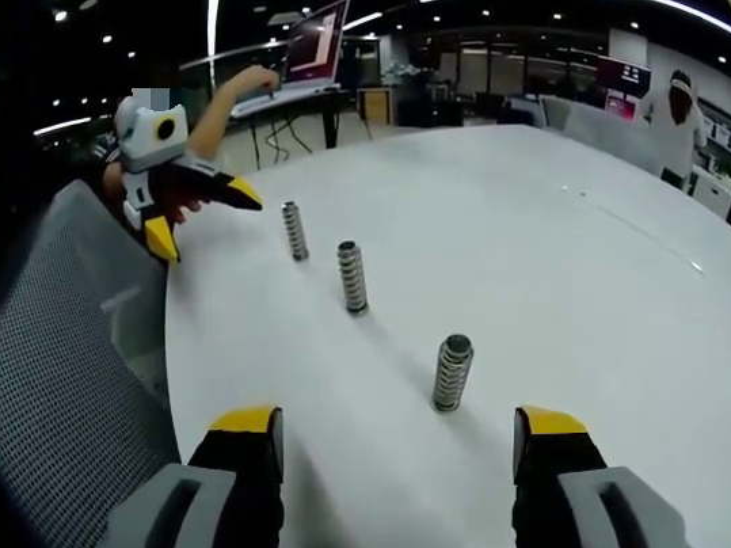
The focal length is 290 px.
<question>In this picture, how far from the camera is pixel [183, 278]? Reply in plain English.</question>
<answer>11.2 in.</answer>
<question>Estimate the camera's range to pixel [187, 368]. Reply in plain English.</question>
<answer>About 7.4 in from the camera.</answer>
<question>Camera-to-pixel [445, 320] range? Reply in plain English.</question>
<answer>8.0 in from the camera.</answer>
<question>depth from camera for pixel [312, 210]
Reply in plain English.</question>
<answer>14.9 in, roughly.</answer>
